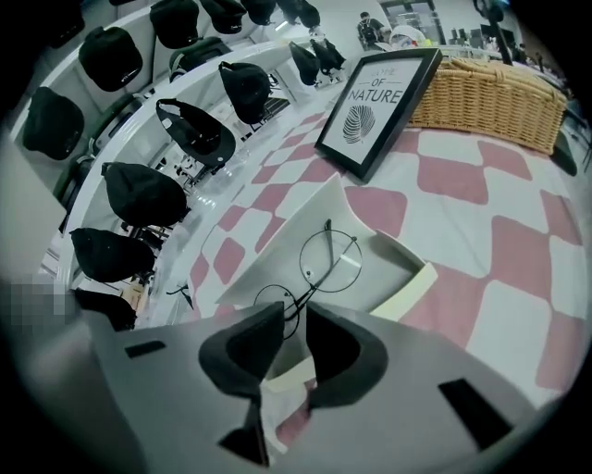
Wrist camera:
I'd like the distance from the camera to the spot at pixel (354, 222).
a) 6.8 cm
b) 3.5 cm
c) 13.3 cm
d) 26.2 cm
c)
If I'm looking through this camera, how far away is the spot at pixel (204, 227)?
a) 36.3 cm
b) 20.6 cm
a)
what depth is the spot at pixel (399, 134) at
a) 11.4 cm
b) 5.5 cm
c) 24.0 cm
a)
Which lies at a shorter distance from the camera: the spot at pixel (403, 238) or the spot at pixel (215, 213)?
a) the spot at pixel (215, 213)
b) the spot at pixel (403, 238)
b)
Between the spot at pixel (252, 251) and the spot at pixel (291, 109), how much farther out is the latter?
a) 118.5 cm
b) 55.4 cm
b)
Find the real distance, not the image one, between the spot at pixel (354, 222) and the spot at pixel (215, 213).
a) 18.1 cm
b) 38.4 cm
b)
